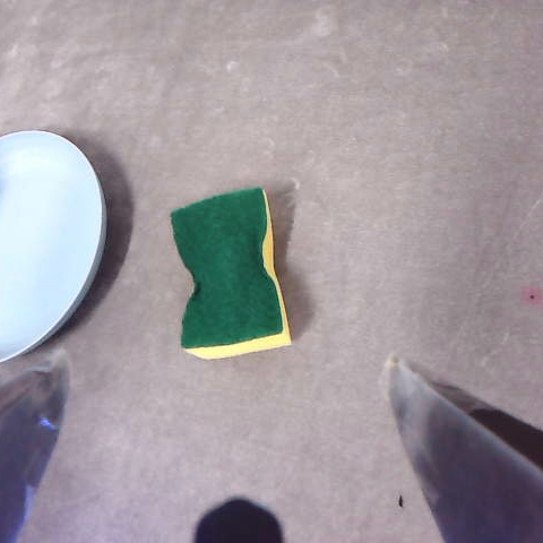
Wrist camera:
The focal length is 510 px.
(1) Would the fingers be to the left of the plate at x=7, y=248 in this picture?
Solution: no
(2) In the picture, would the sponge be moved right or left to get to the plate at x=7, y=248?
Solution: left
(3) Would the gripper's fingertips be short of the sponge after a 8 centimeters push forward?
Solution: yes
